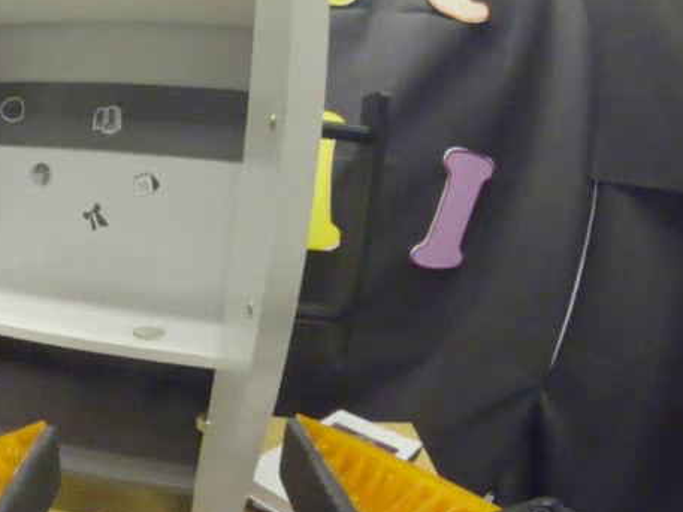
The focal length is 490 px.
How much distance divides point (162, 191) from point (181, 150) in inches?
2.90

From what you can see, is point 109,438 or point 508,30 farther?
point 508,30

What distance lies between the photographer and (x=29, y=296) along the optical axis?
20.27 inches

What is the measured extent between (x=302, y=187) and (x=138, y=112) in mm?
517

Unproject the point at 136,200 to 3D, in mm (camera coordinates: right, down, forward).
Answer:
(-287, -90, 630)

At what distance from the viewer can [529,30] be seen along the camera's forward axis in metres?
0.957

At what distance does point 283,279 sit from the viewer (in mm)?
206

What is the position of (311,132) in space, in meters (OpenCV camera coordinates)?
(-0.010, -0.057, 0.193)

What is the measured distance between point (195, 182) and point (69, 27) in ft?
1.088

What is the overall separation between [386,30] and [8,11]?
0.726 metres

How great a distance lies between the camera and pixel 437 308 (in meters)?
1.075

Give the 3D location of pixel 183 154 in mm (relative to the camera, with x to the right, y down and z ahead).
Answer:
(-215, -162, 627)

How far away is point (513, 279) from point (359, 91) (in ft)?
1.908

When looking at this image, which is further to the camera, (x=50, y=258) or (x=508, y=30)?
(x=508, y=30)

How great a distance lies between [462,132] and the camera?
0.985m

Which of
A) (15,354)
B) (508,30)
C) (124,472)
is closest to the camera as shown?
(124,472)

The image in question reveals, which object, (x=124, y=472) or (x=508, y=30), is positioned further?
(x=508, y=30)

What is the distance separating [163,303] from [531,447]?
1074 mm

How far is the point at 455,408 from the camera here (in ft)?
3.786

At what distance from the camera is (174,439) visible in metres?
0.639

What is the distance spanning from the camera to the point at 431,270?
1049 mm

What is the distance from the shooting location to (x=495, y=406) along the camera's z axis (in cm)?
115.9

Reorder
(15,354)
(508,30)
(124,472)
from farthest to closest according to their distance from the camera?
(508,30) > (15,354) > (124,472)
